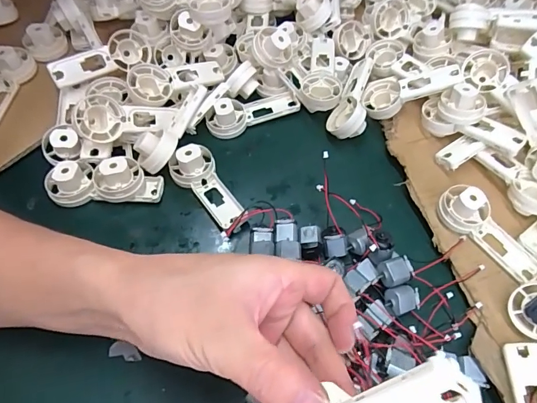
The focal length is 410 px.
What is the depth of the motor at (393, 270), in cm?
30.1
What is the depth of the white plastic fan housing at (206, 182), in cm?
35.7
